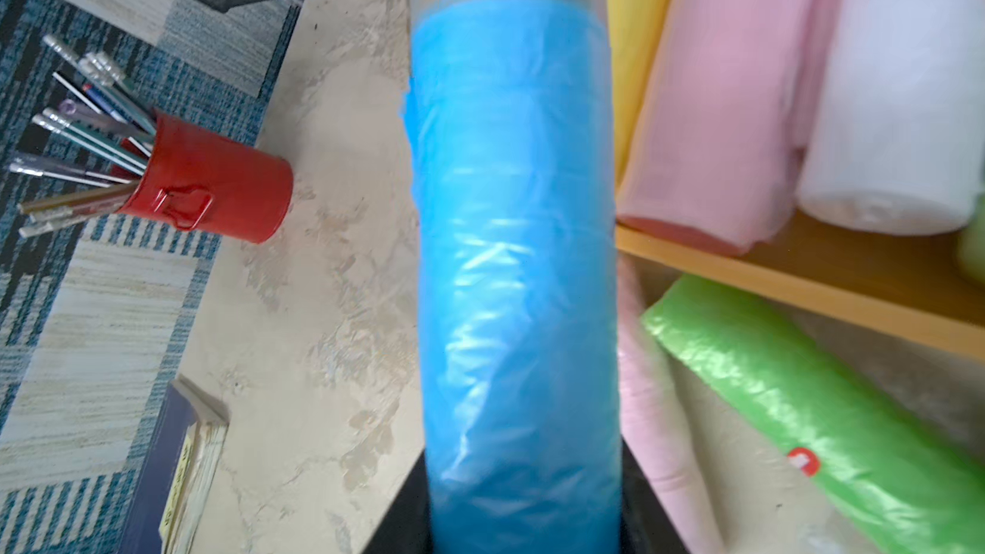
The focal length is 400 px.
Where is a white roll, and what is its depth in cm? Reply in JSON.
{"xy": [920, 45], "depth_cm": 11.3}
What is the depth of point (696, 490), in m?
0.170
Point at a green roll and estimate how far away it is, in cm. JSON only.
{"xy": [941, 514], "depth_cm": 12.6}
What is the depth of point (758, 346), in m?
0.160
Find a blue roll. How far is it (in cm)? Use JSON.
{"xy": [507, 117], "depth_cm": 7.5}
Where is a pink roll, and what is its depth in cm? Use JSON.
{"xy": [710, 177], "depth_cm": 13.2}
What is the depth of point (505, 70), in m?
0.076
